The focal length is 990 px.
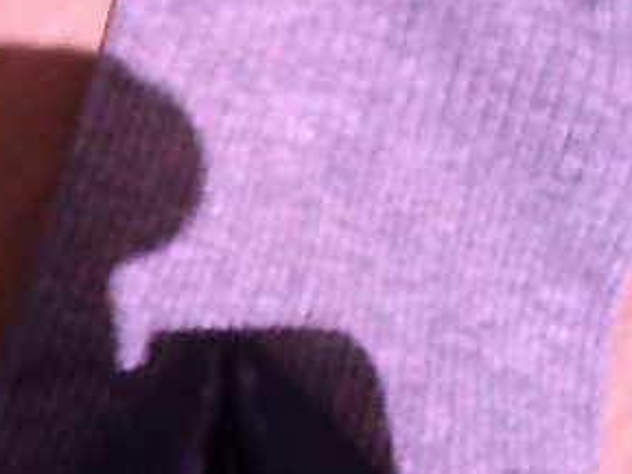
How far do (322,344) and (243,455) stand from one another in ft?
0.082

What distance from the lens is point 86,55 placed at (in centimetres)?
13.9

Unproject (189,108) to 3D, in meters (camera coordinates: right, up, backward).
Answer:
(-0.018, 0.018, -0.137)

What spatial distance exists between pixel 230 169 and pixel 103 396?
0.115ft

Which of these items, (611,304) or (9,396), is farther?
(611,304)

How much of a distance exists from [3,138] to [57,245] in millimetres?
18

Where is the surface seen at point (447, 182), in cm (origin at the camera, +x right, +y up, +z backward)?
(1.9, 0.8, -14.4)

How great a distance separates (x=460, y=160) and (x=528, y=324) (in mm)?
25

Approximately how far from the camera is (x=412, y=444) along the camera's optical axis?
0.135 meters

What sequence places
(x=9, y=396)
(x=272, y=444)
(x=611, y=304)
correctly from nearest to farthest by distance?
(x=272, y=444), (x=9, y=396), (x=611, y=304)

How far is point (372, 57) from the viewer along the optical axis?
145mm

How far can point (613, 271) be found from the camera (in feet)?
0.482

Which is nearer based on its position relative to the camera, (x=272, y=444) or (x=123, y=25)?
(x=272, y=444)

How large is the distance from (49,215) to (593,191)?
0.251 feet

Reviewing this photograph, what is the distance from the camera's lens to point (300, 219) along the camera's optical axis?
0.138 m

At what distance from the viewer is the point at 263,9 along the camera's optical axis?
14.2 centimetres

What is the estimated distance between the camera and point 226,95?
138 millimetres

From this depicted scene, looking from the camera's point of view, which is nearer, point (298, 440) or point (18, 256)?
point (298, 440)

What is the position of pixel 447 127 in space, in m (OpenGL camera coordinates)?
(0.019, 0.016, -0.145)

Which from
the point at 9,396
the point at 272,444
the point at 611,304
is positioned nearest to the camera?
the point at 272,444

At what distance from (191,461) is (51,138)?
0.186 ft

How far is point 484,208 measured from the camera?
0.145 m

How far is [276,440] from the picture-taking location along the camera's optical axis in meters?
0.104
